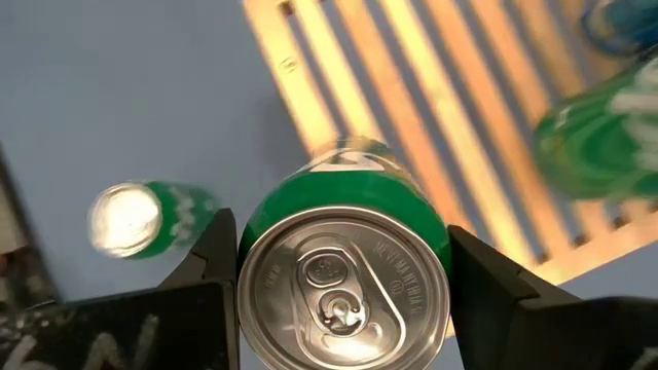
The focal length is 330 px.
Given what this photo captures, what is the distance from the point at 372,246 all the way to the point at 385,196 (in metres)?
0.013

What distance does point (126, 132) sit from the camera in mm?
360

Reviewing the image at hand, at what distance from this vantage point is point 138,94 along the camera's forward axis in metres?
0.362

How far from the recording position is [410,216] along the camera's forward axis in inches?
3.29

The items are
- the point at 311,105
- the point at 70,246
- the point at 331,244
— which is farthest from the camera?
the point at 70,246

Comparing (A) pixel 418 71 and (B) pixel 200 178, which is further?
(B) pixel 200 178

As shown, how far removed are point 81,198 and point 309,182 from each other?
1.233 ft

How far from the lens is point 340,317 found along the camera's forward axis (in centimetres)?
8.3

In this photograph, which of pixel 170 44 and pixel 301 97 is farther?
pixel 170 44

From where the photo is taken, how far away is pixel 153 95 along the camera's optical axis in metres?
0.363

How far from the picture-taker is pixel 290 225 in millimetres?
80

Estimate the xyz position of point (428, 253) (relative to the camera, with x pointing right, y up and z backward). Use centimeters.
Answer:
(2.3, -1.6, -8.0)

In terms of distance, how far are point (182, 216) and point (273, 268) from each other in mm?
220

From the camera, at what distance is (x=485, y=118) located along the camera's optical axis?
198 millimetres

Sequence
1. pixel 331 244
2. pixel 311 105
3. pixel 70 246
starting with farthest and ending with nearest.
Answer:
pixel 70 246, pixel 311 105, pixel 331 244

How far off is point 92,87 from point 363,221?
0.410m

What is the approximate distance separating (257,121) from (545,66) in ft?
0.877

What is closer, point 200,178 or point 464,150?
point 464,150

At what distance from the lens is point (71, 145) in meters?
0.358

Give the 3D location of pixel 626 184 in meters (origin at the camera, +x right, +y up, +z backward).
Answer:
(0.129, 0.001, -0.144)

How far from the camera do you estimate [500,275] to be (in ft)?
0.243

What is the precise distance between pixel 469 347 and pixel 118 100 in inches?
16.13

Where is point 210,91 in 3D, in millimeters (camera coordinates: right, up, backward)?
(-135, 103, -364)
